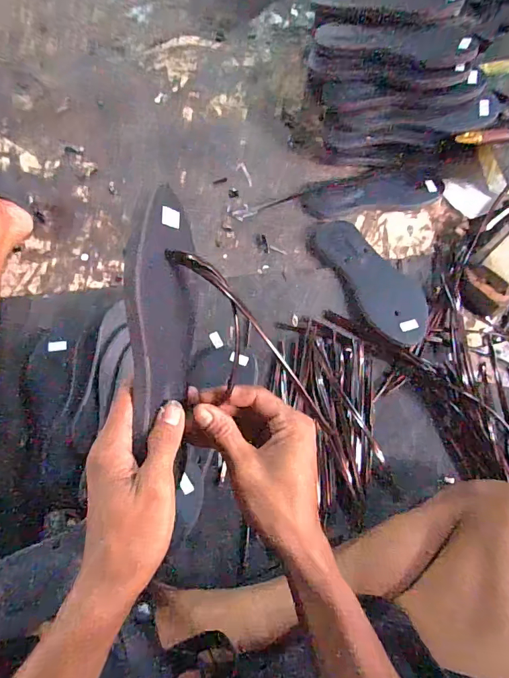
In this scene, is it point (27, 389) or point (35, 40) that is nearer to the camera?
point (27, 389)

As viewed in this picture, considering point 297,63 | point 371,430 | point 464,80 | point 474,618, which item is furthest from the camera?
point 297,63

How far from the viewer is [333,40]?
2.287 feet

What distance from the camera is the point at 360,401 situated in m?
0.547

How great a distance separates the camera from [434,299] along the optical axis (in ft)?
1.994

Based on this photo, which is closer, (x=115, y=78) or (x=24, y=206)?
(x=24, y=206)

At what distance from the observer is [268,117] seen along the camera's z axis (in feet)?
2.472

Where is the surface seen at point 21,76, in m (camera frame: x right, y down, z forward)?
(-0.450, -0.506, 0.784)

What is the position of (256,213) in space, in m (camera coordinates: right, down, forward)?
(0.003, -0.212, 0.684)

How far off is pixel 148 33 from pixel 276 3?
0.273 meters

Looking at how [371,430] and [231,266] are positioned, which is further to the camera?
[231,266]

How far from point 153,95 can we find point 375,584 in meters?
0.844

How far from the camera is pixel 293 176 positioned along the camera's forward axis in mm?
708

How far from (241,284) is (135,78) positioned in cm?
48.3

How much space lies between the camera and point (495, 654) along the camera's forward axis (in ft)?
1.295

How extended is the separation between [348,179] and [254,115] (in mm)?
217

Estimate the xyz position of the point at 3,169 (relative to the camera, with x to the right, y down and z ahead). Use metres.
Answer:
(-0.431, -0.291, 0.699)

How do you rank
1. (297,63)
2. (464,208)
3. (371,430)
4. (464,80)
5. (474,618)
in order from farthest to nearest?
(297,63) > (464,208) > (464,80) > (371,430) > (474,618)

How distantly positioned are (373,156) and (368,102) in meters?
0.089

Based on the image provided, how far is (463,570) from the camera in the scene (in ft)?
1.379

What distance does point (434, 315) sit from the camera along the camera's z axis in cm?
59.9

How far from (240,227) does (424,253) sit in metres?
0.301

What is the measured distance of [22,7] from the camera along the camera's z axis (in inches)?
33.20
